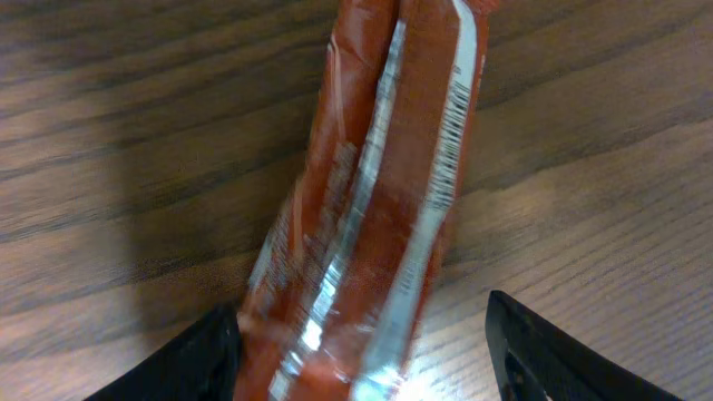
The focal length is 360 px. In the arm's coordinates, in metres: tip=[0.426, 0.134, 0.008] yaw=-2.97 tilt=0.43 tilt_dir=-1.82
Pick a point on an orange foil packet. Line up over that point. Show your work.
Orange foil packet: pixel (348, 265)
Going straight down, the gripper lands at: (352, 331)
Offset right in the image ≈ -0.002 m
Offset up in the image ≈ 0.018 m
Image right, in the arm's axes = (cos(yaw), sin(yaw)) = (cos(-2.97), sin(-2.97)) = (-0.985, -0.171)
Image up, in the arm's axes = (-sin(yaw), cos(yaw)) = (0.171, -0.985)
Move = offset right * image right + offset up * image up = -0.002 * (-0.985, -0.171) + 0.018 * (0.171, -0.985) = (0.005, -0.017) m
Goal = tip + move = (0.426, 0.134) + (0.005, -0.017) = (0.431, 0.117) m
Length of the move = sqrt(0.005^2 + (-0.017)^2) = 0.018 m
Already lined up (within 0.02 m)? 0.018 < 0.02, so yes
